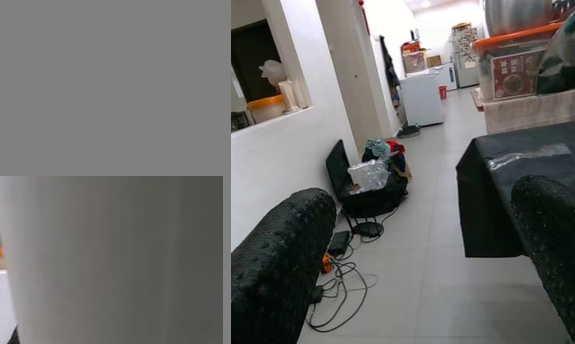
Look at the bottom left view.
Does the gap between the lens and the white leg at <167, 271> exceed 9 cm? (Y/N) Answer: N.
